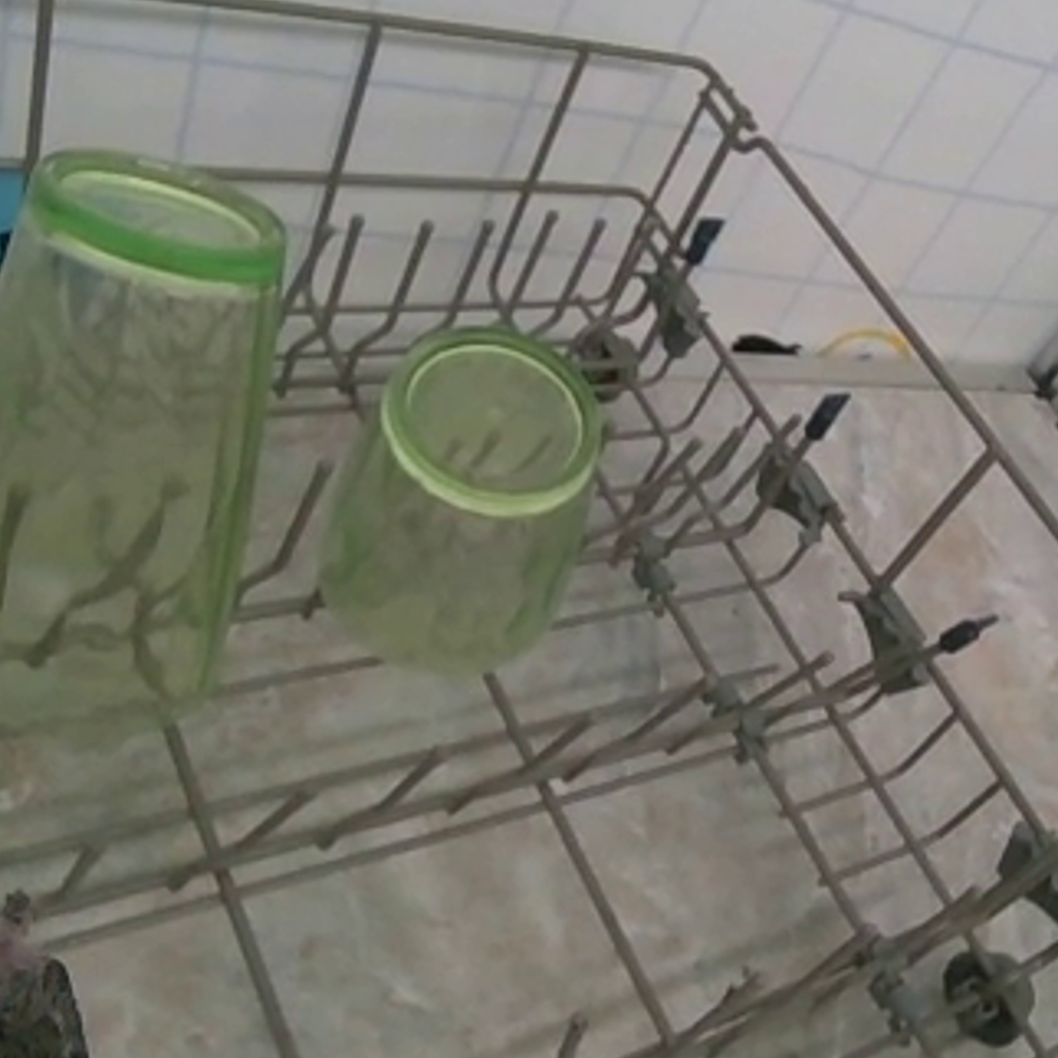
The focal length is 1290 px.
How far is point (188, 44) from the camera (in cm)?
48.3
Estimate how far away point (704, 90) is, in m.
0.54
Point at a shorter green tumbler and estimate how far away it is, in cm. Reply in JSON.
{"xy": [464, 494], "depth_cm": 35.7}
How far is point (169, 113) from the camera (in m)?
0.50
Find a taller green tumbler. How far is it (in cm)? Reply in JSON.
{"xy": [103, 445], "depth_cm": 31.3}
